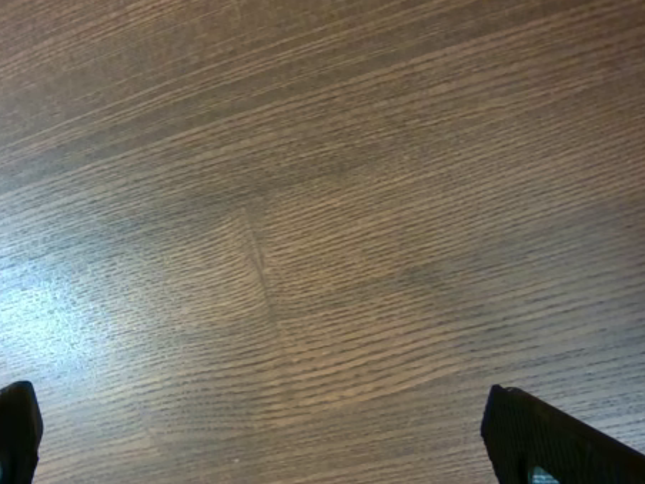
[INFO] range to the point at <384, 256> (mm): 214
[INFO] estimated depth of the point at <445, 270> (mm): 213
[INFO] estimated depth of the point at <391, 313> (mm): 214
